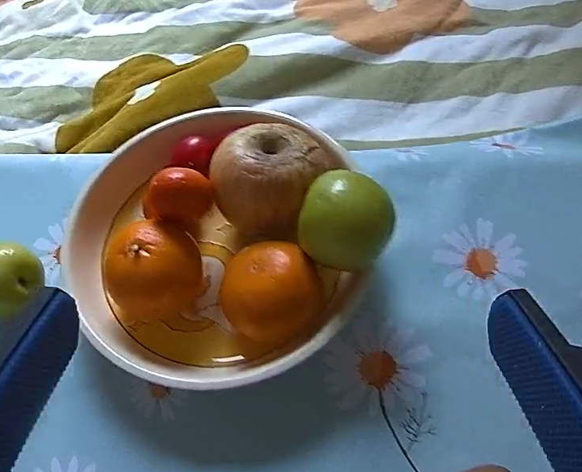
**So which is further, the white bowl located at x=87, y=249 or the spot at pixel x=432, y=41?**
spot at pixel x=432, y=41

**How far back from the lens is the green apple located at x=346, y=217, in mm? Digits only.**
244

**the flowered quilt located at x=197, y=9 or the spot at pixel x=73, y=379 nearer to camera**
spot at pixel x=73, y=379

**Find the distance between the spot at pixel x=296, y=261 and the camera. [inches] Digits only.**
10.3

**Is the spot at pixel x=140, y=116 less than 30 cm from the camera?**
No

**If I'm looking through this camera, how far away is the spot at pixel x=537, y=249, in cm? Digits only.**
30.6

